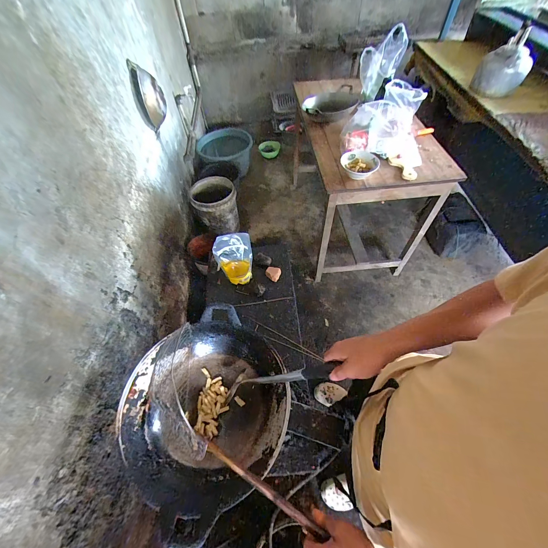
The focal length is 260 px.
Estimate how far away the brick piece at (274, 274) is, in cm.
116.2
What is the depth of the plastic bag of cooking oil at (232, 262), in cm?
108.7
